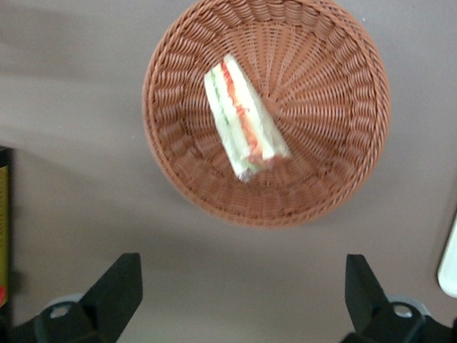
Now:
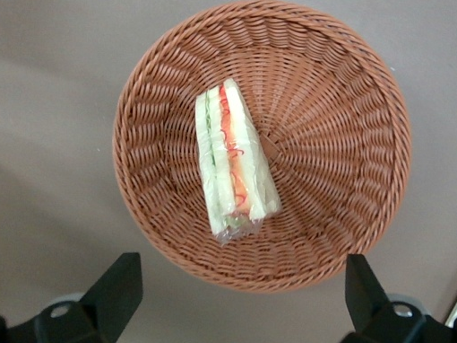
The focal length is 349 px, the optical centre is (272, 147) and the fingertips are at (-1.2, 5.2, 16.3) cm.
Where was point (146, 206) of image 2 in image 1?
[180, 173]
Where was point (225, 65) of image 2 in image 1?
[222, 45]
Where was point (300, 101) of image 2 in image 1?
[289, 62]
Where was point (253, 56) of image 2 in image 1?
[243, 32]
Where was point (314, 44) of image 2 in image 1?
[292, 11]
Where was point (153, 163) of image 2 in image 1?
[179, 138]
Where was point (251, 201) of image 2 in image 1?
[261, 145]
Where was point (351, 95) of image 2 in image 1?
[332, 49]
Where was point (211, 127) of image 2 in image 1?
[220, 95]
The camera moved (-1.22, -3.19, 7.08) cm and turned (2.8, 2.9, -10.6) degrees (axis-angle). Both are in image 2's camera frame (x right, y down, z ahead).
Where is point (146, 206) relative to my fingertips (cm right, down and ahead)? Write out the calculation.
Match in image 1: (180, 173)
Lens distortion: small
With the camera's turn undone = (180, 173) rotated by (-2.8, -2.9, 10.6) degrees = (156, 171)
Disparity in y = 171 − 206 = -35 px
Pixels from centre = 171 − 147 = 24 px
Depth = (focal length × move down − pixels from centre × move ahead) ÷ disparity = (349 × (-3.19) − 24 × 7.08) ÷ (-35) = (-1113.31 − 169.92) ÷ (-35) = -1283.23 ÷ (-35) = 36.7 cm
Right of the camera = (x − centre x) × depth ÷ focal length = (146 − 272) × 36.7 ÷ 349 = -13.2 cm
Down from the camera = (y − centre y) × depth ÷ focal length = (206 − 147) × 36.7 ÷ 349 = 6.2 cm
From the fingertips = (right, down, depth) − fingertips = (-13.2, 6.2, 36.7) − (-1.2, 5.2, 16.3) = (-12.0, 1.0, 20.4) cm
Between the fingers? no
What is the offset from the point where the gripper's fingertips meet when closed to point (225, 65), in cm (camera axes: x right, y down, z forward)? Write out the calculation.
Match in image 1: (222, 45)
Lens distortion: small, but there's too little parallax to triangulate reliably
Depth ≈ 36.4 cm
Right of the camera = (x − centre x) × depth ÷ focal length = (225 − 272) × 36.4 ÷ 349 = -4.9 cm
Down from the camera = (y − centre y) × depth ÷ focal length = (65 − 147) × 36.4 ÷ 349 = -8.6 cm
From the fingertips = (right, down, depth) − fingertips = (-4.9, -8.6, 36.4) − (-1.2, 5.2, 16.3) = (-3.7, -13.8, 20.1) cm
Between the fingers? no
